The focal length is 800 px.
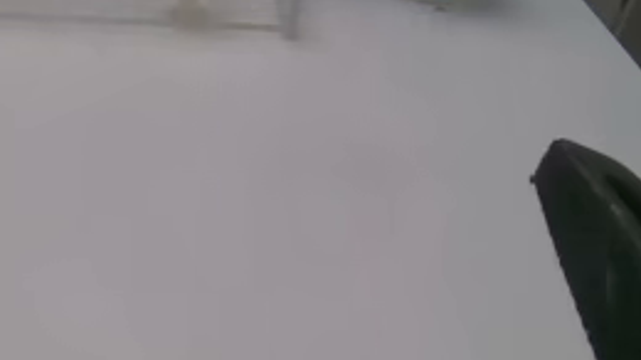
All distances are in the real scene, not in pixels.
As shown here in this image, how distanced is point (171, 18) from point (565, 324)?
0.275 m

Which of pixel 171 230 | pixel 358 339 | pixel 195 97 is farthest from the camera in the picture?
pixel 195 97

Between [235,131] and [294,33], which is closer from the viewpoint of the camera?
[235,131]

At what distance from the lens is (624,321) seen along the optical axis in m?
0.107

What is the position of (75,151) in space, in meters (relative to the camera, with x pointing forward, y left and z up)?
(0.358, 0.113, 0.013)

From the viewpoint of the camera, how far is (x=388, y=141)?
1.322 feet

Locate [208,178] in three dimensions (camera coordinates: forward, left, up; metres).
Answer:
(0.359, 0.051, 0.001)

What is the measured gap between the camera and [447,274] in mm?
334

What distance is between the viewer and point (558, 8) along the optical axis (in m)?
0.548

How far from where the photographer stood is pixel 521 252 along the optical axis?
1.155 ft

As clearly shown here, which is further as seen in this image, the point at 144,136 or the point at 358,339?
the point at 144,136

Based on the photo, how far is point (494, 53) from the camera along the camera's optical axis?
19.32 inches

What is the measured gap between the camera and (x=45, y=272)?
0.297 m

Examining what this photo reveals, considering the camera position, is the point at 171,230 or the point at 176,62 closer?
the point at 171,230

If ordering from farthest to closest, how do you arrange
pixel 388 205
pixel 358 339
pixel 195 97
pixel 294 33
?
pixel 294 33, pixel 195 97, pixel 388 205, pixel 358 339

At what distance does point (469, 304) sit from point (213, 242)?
0.102 metres

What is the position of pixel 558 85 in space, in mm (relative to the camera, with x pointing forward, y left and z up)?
(470, -127, 52)

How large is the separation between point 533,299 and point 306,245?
8.9 cm

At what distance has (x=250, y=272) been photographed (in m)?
0.316

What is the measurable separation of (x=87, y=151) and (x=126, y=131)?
25 millimetres

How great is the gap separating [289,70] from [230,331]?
191mm

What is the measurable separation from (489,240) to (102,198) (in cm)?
16.5

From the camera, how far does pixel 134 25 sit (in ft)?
1.505
